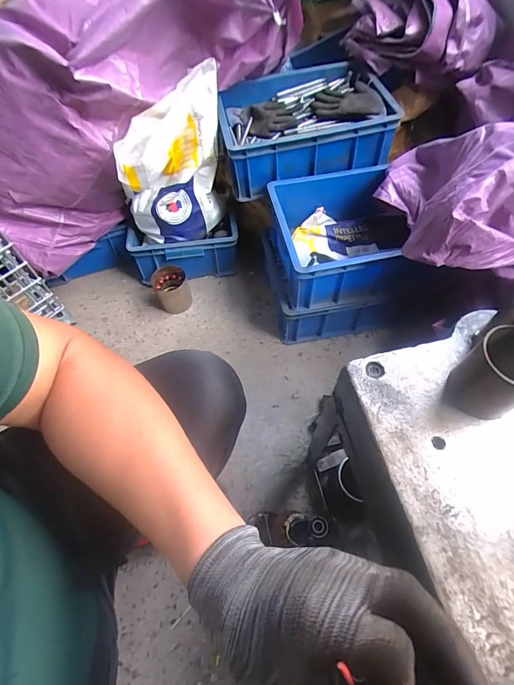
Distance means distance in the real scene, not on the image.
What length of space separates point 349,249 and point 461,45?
484 millimetres

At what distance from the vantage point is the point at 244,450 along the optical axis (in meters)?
0.82

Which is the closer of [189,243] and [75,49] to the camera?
[75,49]

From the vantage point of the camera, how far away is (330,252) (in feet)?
3.05

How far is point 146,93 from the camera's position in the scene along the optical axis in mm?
763

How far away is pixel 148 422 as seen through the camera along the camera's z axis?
1.065ft

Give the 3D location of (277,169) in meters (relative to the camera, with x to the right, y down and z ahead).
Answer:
(0.046, -0.395, 0.839)

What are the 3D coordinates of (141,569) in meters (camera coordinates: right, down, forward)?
(-0.226, 0.444, 0.719)

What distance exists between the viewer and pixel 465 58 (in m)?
0.83

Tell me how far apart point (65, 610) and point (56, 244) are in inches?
33.76

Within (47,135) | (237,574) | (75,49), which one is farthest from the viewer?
(47,135)

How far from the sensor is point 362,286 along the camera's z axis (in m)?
0.82

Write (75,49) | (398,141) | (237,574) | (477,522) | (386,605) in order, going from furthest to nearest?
(398,141)
(75,49)
(477,522)
(237,574)
(386,605)

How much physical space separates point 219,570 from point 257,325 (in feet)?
2.54

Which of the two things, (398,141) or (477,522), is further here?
(398,141)

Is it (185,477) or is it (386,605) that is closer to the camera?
(386,605)

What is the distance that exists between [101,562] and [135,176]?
706 mm

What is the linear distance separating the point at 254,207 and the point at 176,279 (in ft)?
0.95

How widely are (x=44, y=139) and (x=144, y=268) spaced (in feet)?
1.17

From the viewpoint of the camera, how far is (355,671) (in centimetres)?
18.6

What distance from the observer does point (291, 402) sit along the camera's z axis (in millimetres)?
883

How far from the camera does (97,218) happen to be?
93.6 centimetres

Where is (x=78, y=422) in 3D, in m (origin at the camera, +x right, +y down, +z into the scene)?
(-0.148, 0.066, 0.306)
